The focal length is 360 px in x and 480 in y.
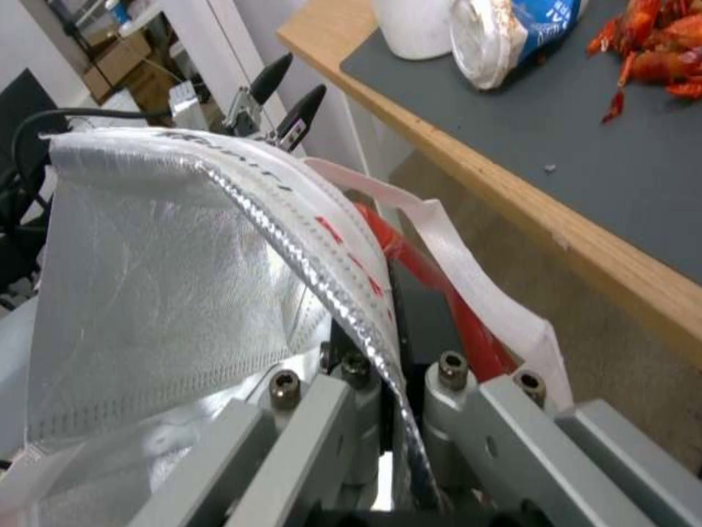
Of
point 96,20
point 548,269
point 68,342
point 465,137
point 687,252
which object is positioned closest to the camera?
point 68,342

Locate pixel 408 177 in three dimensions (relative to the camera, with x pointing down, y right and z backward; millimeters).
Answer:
(-265, 236, -1476)

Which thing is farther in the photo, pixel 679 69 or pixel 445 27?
pixel 445 27

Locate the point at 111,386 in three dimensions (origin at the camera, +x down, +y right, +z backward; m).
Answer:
(0.047, -0.121, -0.179)

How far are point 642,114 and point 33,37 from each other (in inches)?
140.23

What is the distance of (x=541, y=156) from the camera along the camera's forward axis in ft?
1.015

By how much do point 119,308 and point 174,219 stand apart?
45mm

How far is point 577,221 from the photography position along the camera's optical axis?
0.263 metres

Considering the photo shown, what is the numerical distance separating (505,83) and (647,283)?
0.719 feet

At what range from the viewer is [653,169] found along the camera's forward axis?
10.11 inches

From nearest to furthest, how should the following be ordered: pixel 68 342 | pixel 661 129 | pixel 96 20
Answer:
pixel 68 342 → pixel 661 129 → pixel 96 20

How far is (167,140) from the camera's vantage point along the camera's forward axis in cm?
13.0

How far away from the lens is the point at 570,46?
1.161ft

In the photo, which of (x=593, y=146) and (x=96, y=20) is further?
(x=96, y=20)

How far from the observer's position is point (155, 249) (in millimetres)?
177

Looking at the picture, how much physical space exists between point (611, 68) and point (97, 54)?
3.652m

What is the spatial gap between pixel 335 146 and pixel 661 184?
4.188 feet

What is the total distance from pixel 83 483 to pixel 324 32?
2.253 feet

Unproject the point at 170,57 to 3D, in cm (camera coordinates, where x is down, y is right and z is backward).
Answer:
(-138.3, -161.2, -318.0)

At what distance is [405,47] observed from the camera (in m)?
0.449

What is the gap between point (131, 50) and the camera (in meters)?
2.851

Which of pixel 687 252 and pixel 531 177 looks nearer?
pixel 687 252

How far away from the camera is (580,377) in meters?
0.869
